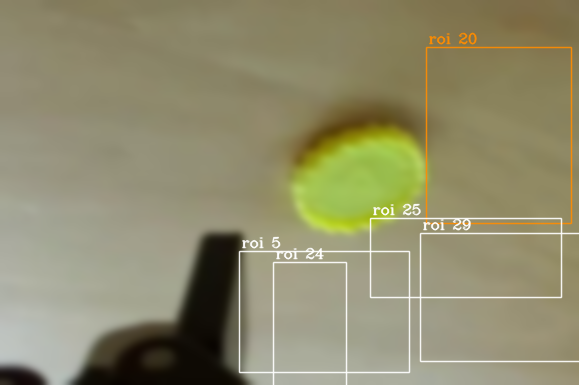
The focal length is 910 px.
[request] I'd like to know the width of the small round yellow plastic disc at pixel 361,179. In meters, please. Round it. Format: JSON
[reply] {"value_m": 0.03}
